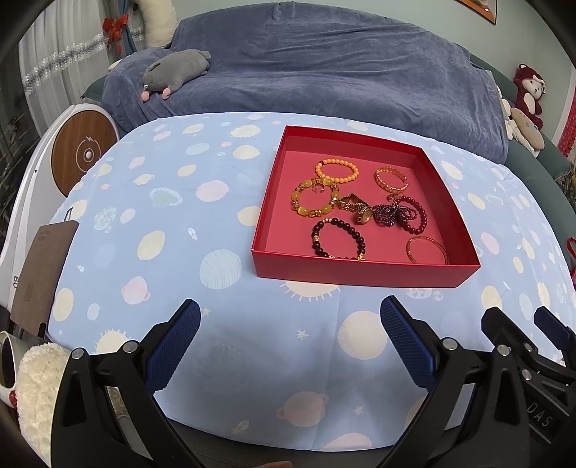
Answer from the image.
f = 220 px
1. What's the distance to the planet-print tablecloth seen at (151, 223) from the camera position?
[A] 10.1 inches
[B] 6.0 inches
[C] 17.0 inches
A
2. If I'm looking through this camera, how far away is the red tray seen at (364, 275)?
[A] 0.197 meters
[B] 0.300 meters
A
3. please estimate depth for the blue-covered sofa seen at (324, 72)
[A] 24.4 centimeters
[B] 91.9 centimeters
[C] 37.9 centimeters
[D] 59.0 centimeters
B
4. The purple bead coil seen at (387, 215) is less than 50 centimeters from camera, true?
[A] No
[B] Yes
B
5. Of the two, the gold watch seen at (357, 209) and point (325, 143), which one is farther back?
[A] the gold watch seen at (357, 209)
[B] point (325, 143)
B
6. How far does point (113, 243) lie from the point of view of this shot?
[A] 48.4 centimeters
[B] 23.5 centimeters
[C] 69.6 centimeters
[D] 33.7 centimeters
B
